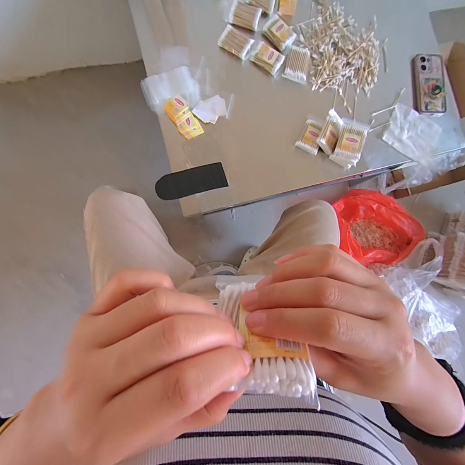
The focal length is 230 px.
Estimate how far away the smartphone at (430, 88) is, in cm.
62.8
